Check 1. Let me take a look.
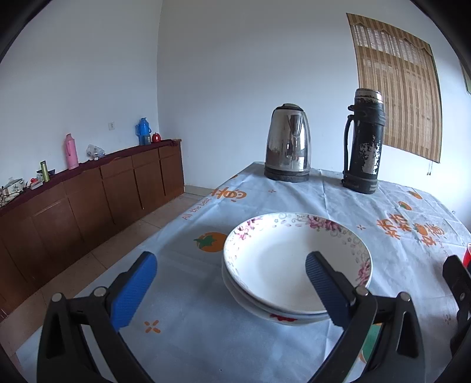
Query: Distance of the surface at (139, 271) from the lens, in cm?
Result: 8.5 centimetres.
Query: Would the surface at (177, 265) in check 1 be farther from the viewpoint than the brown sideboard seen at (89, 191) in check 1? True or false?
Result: False.
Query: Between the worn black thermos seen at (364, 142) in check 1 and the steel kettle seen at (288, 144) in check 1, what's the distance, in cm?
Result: 24.8 centimetres.
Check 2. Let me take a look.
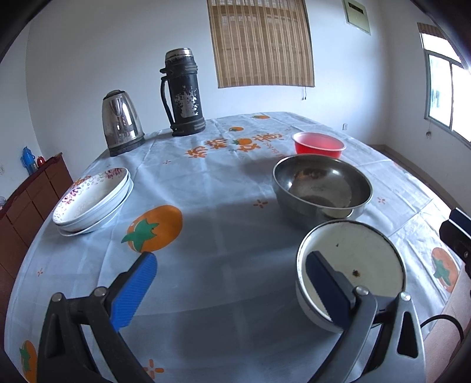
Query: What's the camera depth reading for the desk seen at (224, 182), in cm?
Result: 31.3 centimetres.
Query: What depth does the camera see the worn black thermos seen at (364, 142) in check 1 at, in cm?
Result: 40.8 centimetres.
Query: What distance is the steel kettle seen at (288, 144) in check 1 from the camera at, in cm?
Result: 51.7 centimetres.
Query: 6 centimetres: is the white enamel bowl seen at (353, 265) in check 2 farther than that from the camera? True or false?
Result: True.
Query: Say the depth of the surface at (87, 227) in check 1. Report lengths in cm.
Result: 130.0 centimetres.
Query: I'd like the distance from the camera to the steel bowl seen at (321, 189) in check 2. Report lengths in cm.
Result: 21.4 centimetres.
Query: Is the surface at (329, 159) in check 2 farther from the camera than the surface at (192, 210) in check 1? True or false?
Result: False.
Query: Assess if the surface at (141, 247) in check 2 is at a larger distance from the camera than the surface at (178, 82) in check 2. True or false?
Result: False.
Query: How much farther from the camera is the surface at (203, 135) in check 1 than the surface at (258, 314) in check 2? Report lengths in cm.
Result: 199.2 centimetres.
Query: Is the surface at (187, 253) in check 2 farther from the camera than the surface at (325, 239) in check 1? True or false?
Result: False.
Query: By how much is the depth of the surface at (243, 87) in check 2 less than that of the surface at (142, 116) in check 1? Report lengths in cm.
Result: 41.8 centimetres.
